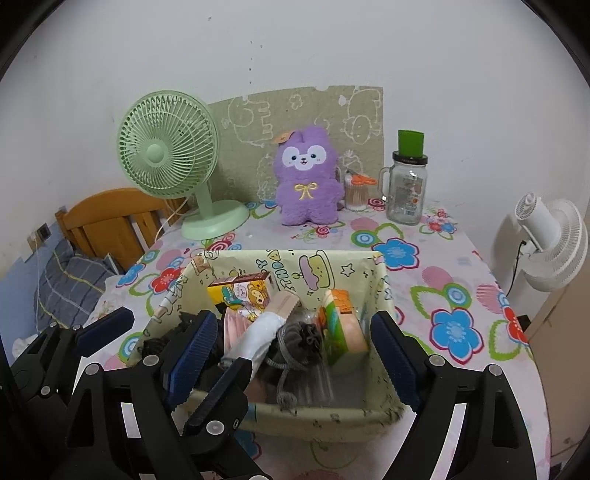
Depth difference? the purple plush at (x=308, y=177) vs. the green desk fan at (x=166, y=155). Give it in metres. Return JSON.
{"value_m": 0.108}
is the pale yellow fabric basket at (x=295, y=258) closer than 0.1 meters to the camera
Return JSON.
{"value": false}
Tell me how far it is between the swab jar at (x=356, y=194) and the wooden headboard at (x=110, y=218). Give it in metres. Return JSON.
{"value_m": 0.871}
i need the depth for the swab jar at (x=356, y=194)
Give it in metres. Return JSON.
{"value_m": 0.470}
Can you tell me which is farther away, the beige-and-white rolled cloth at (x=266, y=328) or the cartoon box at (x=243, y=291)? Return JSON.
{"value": "cartoon box"}
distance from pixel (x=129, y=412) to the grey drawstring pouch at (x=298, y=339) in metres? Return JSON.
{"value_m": 0.234}
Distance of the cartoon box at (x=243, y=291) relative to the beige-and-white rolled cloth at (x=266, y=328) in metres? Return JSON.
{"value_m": 0.060}
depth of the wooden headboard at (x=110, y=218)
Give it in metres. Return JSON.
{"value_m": 0.667}
